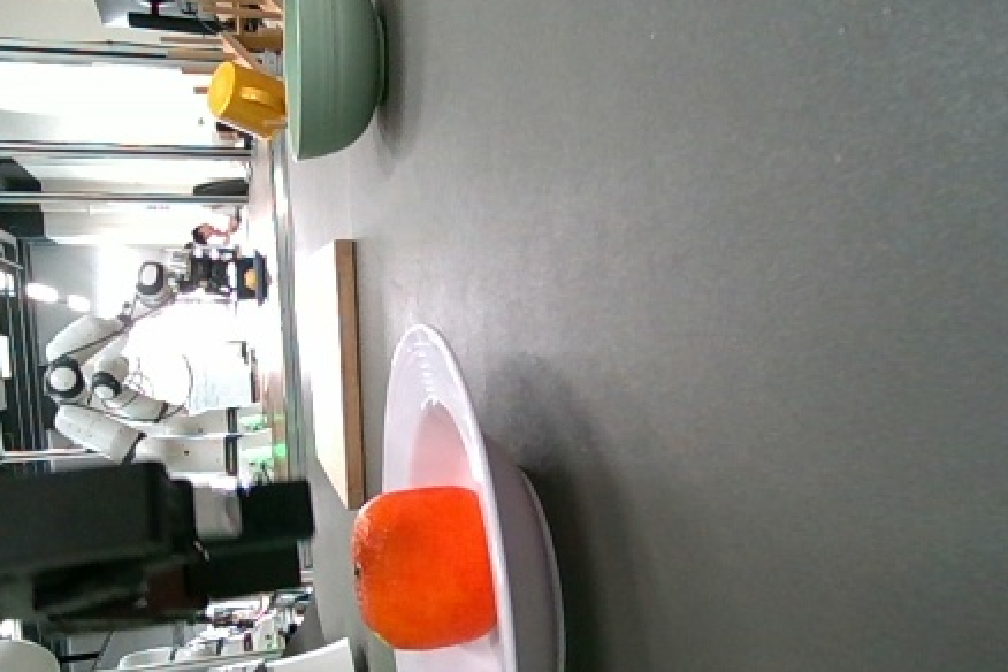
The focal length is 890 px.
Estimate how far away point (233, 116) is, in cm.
101.3
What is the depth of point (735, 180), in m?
0.18
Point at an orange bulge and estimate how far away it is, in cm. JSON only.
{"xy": [420, 546], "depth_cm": 32.5}
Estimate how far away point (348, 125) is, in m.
0.57
